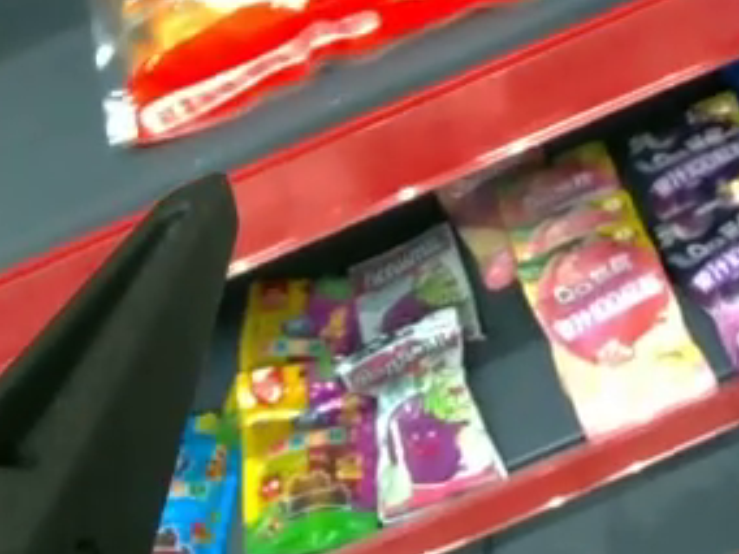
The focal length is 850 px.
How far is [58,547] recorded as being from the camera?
81mm

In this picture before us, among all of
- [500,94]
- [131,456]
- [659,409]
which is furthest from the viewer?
[659,409]

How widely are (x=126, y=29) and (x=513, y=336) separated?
448 mm

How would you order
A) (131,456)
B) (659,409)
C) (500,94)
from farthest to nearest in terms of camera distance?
(659,409) > (500,94) > (131,456)

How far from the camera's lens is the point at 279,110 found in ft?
1.171

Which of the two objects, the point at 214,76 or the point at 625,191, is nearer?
the point at 214,76

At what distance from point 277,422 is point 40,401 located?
0.675 metres

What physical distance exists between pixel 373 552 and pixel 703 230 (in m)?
0.379

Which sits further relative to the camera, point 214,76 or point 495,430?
point 495,430

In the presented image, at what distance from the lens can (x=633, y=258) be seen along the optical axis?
0.680 metres

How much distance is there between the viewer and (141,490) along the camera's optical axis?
0.327 feet

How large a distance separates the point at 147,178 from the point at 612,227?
45.1cm

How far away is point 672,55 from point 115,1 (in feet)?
0.766

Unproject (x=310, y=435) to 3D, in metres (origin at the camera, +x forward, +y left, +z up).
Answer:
(0.739, 0.046, -0.133)

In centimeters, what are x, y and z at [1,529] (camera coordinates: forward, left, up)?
(7.7, 3.0, -2.1)

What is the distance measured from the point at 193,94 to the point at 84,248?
75 mm

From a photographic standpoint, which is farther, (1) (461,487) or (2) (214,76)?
(1) (461,487)

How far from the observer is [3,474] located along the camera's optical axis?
8.3 centimetres

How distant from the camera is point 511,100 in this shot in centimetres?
33.6

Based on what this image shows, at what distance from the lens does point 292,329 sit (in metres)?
0.798

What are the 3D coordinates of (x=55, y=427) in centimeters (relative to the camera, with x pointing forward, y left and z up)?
(8.8, 2.9, -1.4)

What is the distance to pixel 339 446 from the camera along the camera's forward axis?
2.372ft

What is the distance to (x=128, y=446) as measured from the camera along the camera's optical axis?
0.095m
